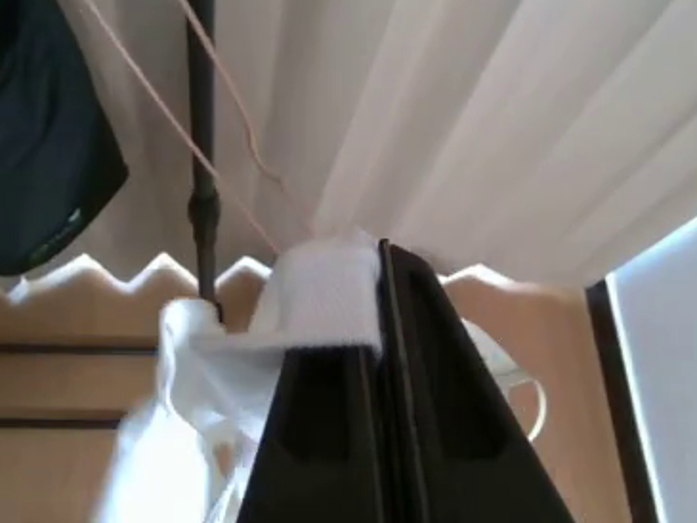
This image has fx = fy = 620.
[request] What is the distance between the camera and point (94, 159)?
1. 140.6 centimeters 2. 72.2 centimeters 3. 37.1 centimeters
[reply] 2
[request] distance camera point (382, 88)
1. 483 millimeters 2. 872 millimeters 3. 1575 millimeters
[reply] 2
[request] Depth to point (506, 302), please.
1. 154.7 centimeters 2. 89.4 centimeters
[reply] 1
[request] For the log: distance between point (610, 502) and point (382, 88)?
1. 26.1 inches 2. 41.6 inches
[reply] 2
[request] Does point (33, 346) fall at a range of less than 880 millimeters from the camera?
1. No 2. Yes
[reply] 1
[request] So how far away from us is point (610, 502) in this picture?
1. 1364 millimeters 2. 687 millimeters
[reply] 1
